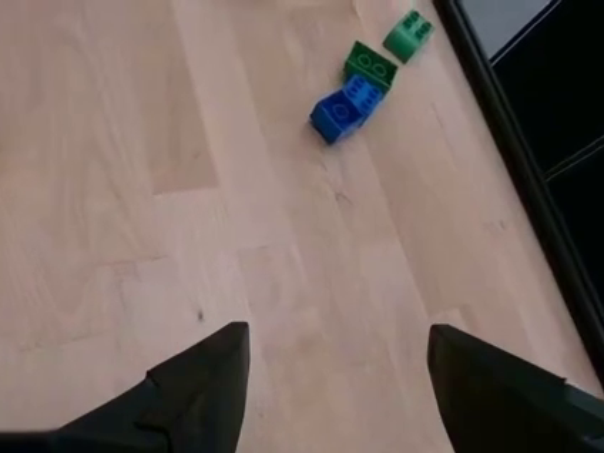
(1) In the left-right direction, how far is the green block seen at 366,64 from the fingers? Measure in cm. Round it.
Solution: Seen from the wrist camera, the green block seen at 366,64 is offset from the fingertips by 5 centimeters to the right.
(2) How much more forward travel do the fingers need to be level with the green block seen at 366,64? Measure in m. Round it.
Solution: Depth-wise, along the approach, the green block seen at 366,64 lies in front of the fingers by 0.36 meters.
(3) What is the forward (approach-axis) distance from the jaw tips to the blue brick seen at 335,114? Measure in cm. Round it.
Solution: Only counting the approach direction, the blue brick seen at 335,114 is forward of the fingertip plane by 30 centimeters.
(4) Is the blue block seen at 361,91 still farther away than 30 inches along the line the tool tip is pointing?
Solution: no
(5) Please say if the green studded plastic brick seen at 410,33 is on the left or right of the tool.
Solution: Aligning the TCP with the green studded plastic brick seen at 410,33 requires a shift to the right.
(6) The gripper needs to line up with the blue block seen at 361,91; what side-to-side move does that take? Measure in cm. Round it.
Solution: To line the gripper up with the blue block seen at 361,91, it needs to move 4 centimeters to the right.
